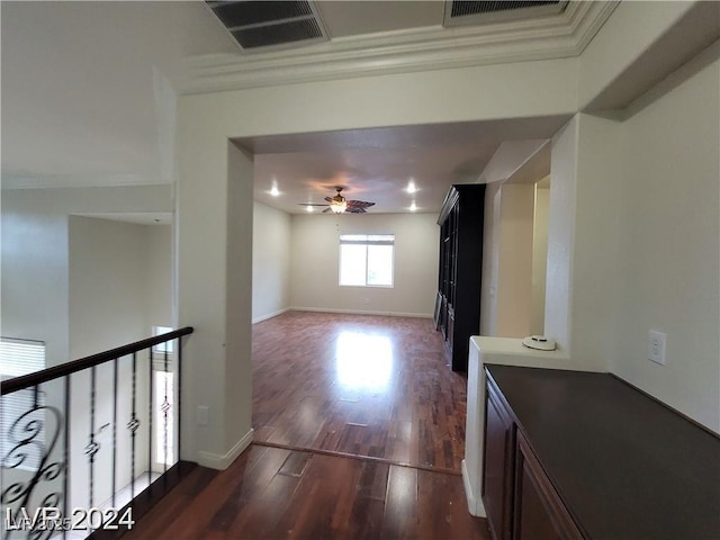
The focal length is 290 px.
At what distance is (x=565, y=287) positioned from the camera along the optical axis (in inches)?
65.1

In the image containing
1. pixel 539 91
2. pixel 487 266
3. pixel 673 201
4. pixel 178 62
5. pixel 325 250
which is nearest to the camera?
pixel 673 201

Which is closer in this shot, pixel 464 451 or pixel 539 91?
pixel 539 91

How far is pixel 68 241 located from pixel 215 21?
13.5ft

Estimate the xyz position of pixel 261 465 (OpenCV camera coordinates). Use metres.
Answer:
(-0.69, 1.37, 2.05)

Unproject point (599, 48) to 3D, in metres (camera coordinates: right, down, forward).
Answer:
(1.13, -1.05, 1.39)

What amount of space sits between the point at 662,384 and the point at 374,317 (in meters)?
6.52

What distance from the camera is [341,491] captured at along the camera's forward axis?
1824 mm

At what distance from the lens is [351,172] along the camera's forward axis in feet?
13.7

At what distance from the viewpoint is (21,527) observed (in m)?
1.70

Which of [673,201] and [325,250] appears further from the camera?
[325,250]

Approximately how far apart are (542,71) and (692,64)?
24.4 inches

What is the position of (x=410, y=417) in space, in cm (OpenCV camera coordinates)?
(47, 138, 274)

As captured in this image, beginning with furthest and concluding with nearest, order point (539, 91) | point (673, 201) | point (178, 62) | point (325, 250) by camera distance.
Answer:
point (325, 250) > point (178, 62) > point (539, 91) > point (673, 201)

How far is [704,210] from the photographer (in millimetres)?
1067

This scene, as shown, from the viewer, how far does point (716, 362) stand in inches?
39.6

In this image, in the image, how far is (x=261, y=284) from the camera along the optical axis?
6.86 meters

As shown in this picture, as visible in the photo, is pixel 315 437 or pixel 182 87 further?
pixel 315 437

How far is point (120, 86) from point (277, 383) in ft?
10.1

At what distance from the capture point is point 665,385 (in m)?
1.20

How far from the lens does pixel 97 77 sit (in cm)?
201

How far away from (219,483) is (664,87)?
3.15 m

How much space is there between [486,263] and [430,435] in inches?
89.7
